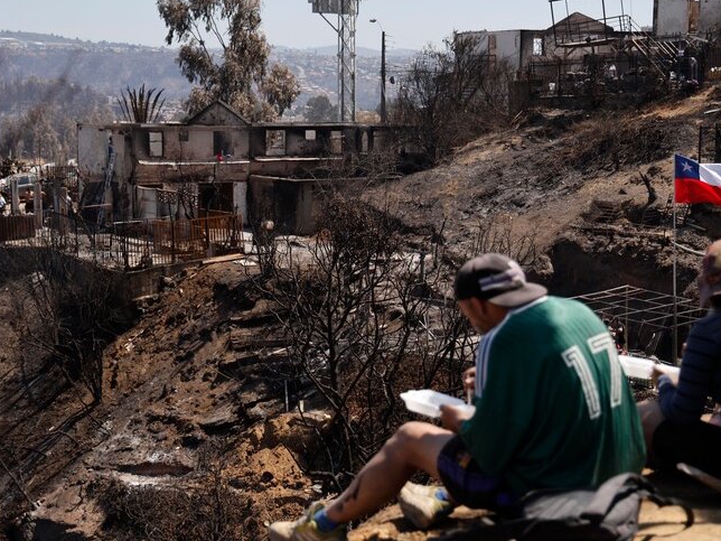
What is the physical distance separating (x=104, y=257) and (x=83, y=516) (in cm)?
1159

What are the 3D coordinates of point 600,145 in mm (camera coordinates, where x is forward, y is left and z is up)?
(33369, -7397, 3863)

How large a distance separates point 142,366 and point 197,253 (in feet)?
14.9

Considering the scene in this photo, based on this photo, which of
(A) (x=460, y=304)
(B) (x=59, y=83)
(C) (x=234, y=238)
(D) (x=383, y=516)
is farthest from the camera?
(C) (x=234, y=238)

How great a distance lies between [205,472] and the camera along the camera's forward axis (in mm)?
19400

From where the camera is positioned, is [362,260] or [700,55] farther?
[700,55]

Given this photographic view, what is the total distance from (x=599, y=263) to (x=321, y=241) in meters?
6.83

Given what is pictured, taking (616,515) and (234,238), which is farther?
(234,238)

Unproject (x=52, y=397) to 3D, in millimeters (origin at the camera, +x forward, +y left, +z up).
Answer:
(25322, 7237, -2968)

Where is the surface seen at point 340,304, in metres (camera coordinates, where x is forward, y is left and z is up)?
(19.76, 0.36, -0.61)

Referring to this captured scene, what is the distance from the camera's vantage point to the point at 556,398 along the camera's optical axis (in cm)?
386

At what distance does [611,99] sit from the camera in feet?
125

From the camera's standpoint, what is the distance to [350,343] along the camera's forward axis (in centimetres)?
1933

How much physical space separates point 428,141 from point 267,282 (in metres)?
19.0

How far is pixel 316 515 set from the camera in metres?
4.91

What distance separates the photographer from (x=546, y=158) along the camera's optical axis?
113 ft

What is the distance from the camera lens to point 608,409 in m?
3.96

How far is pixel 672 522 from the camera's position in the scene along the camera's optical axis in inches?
187

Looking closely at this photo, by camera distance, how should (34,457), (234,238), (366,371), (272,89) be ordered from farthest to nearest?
(272,89) → (234,238) → (34,457) → (366,371)

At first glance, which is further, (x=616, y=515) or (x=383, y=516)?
(x=383, y=516)

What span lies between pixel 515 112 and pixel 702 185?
2634 centimetres

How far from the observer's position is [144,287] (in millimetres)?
27944

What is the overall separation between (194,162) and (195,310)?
50.0ft
